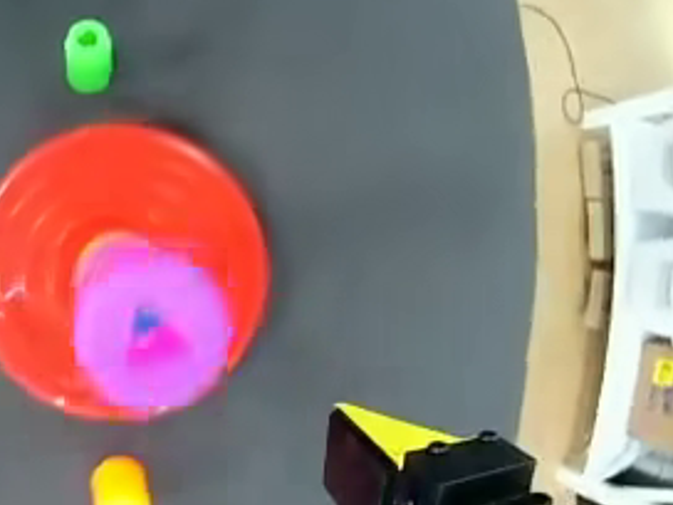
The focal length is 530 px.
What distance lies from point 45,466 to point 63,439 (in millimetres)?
23

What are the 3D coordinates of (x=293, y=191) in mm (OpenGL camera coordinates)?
(-27, 38, -330)

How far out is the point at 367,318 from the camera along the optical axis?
35.5cm

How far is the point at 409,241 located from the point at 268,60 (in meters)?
0.15

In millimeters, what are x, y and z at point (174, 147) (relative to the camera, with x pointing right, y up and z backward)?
(-89, 59, -278)

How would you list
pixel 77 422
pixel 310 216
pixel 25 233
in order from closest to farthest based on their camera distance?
pixel 25 233 → pixel 77 422 → pixel 310 216

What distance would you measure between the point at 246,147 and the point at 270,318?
108mm

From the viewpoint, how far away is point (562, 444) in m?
1.48

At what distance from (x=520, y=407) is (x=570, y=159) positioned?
1.20m

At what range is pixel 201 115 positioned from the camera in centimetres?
30.5

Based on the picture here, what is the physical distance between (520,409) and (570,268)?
1140mm

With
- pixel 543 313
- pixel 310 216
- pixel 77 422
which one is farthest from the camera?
pixel 543 313

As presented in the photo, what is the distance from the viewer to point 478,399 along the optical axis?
1.316 ft

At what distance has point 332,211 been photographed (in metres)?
0.34

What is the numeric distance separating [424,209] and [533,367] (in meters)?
1.19

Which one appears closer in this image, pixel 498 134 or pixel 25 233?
pixel 25 233

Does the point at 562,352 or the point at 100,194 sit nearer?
the point at 100,194

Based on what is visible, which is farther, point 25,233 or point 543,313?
point 543,313

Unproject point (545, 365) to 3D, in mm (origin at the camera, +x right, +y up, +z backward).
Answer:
(623, -313, -1406)

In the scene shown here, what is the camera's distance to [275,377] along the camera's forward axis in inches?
12.96

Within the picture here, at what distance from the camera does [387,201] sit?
0.36 m

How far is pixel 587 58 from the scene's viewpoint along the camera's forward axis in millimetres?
1478

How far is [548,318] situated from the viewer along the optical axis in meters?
1.40
